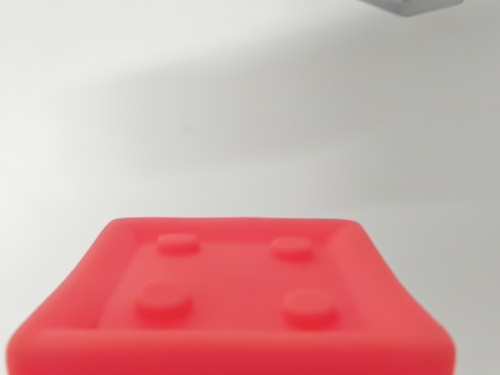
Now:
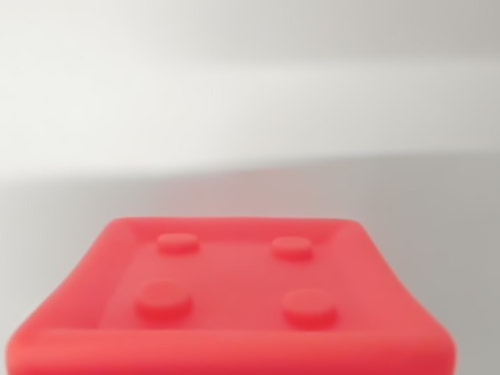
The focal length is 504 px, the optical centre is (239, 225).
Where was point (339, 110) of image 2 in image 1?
hidden
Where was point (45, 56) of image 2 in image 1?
[33, 246]
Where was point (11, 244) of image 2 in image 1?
hidden
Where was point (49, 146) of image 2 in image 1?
[46, 293]
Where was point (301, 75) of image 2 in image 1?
hidden
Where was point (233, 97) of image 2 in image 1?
hidden
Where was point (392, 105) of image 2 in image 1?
hidden
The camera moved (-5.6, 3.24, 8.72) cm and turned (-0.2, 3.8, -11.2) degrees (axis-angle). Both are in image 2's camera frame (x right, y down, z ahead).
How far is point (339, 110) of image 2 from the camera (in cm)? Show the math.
Match in image 1: hidden, so can't triangulate
Depth by eye ≈ 13.4 cm
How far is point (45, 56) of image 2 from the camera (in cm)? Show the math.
Match in image 1: (33, 246)
Lens distortion: small
Corrected for the turn = (33, 246) rotated by (0.2, -3.8, 11.2) degrees = (-7, 200)
Parallax in y = 200 - 56 = 144 px
Pixels from centre = 200 - 225 = -25 px
Depth = (focal length * move down - pixels from centre * move ahead) / parallax = (504 * 3.24 - (-25) * 8.72) / 144 = (1632.96 - (-218)) / 144 = 1850.96 / 144 = 12.9 cm
